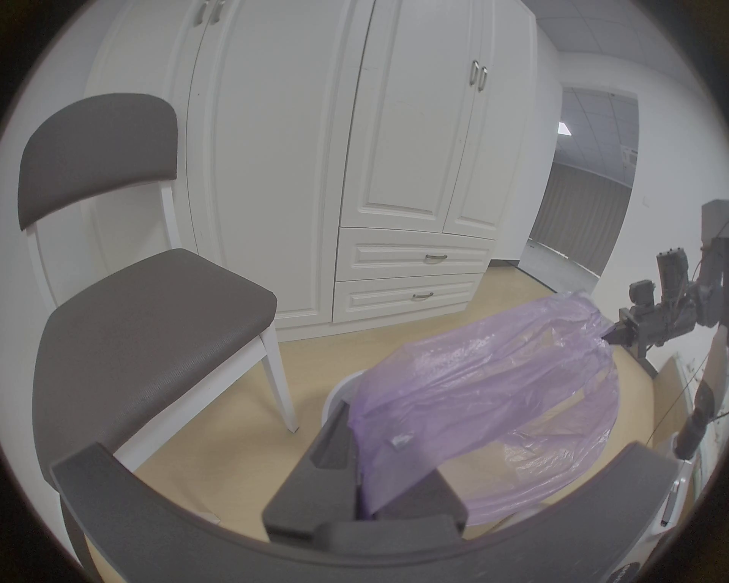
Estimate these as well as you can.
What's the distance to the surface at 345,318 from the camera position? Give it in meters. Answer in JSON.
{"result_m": 0.757}
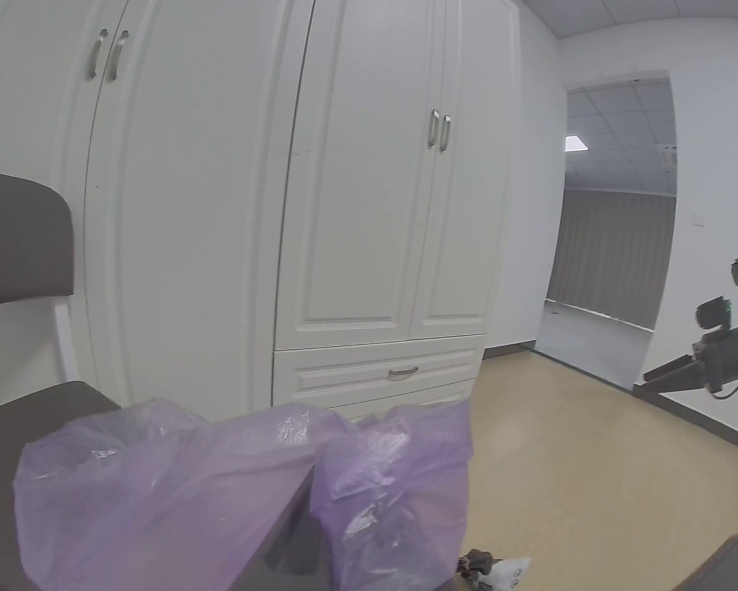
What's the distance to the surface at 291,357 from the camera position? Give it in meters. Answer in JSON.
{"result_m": 0.667}
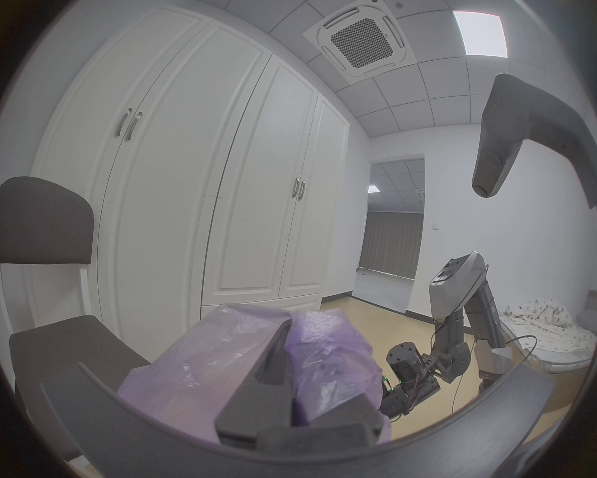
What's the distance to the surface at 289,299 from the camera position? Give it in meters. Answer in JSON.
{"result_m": 0.901}
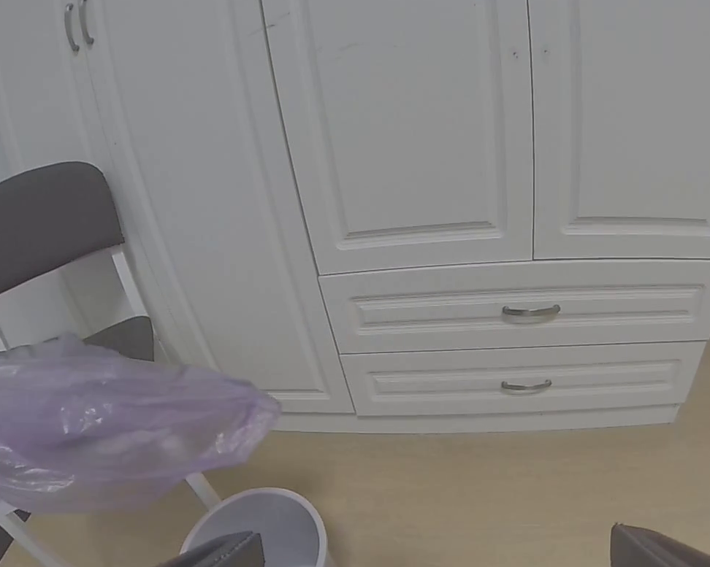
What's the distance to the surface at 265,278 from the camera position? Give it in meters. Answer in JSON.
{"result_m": 0.773}
